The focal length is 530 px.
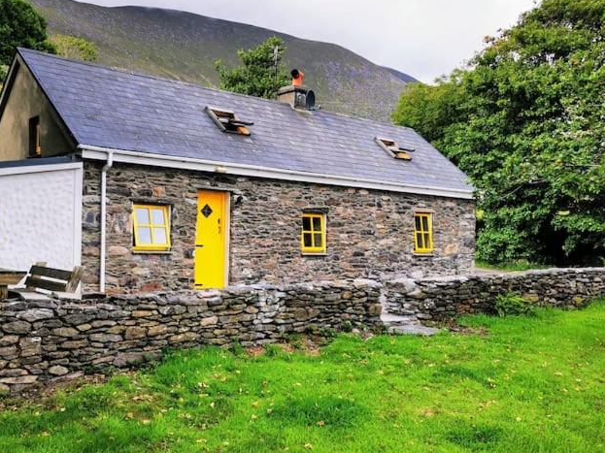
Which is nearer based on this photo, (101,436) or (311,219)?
(101,436)

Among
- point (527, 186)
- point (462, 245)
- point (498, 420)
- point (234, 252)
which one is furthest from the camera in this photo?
point (527, 186)

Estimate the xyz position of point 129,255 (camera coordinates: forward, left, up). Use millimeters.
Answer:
(11197, 3758, -632)

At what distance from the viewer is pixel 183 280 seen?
1200 cm

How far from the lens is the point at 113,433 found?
181 inches

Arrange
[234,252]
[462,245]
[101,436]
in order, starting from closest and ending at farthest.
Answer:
1. [101,436]
2. [234,252]
3. [462,245]

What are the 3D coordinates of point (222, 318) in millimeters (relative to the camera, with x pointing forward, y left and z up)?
(7793, 1201, -1387)

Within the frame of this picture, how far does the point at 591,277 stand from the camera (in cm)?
1456

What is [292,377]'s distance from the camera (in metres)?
6.66

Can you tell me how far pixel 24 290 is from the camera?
24.8 feet

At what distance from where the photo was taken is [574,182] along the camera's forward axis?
10291 mm

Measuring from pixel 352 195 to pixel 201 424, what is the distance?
11059 mm

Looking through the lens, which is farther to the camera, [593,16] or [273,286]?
[593,16]

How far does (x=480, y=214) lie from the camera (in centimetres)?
2666

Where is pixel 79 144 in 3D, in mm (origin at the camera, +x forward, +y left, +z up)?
(10360, 4469, 1649)

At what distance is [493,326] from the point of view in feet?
35.2

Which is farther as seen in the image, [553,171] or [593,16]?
[593,16]

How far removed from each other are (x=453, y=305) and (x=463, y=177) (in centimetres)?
923

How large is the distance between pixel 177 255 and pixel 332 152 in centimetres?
654

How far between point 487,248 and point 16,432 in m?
23.7

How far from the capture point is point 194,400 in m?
5.69

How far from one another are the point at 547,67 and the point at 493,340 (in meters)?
17.4

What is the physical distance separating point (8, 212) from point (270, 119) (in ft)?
29.0
